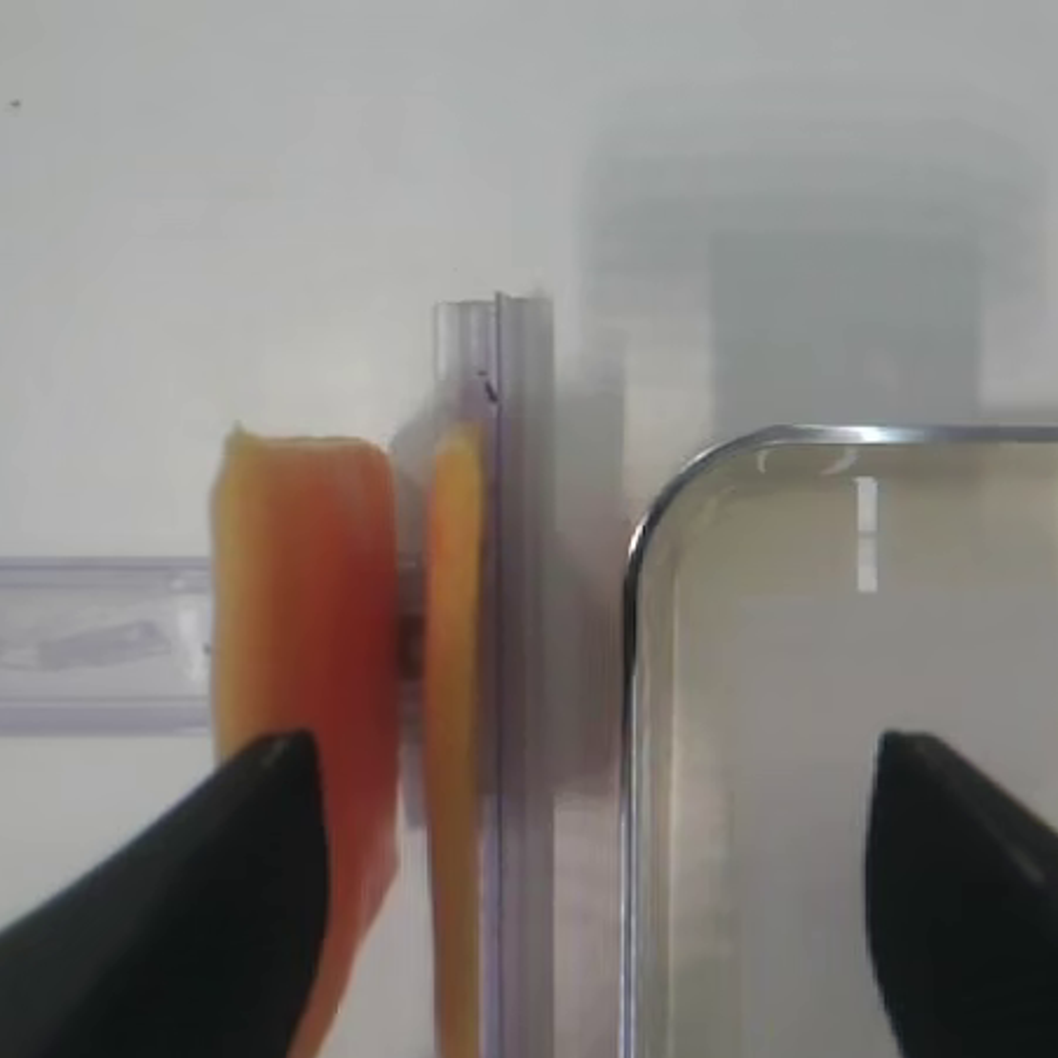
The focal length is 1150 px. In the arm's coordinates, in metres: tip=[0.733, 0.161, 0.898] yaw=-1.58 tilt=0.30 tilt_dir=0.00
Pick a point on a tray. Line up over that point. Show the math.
Tray: at (646, 707)
Where the gripper would land: (592, 614)
Error right in the image ≈ 0.010 m
Error up in the image ≈ -0.018 m
Image right, in the arm's axes = (cos(yaw), sin(yaw)) = (cos(-1.58), sin(-1.58)) = (-0.009, -1.000)
Image up, in the arm's axes = (-sin(yaw), cos(yaw)) = (1.000, -0.009)
Move = error right × image right + error up × image up = 0.010 × (-0.009, -1.000) + (-0.018) × (1.000, -0.009) = (-0.018, -0.010) m
New position = tip + move = (0.733, 0.161) + (-0.018, -0.010) = (0.715, 0.151) m
Length of the move = √((-0.018)² + (-0.010)²) = 0.021 m
Already lined up (within 0.02 m)? 0.021 ≥ 0.02, so no
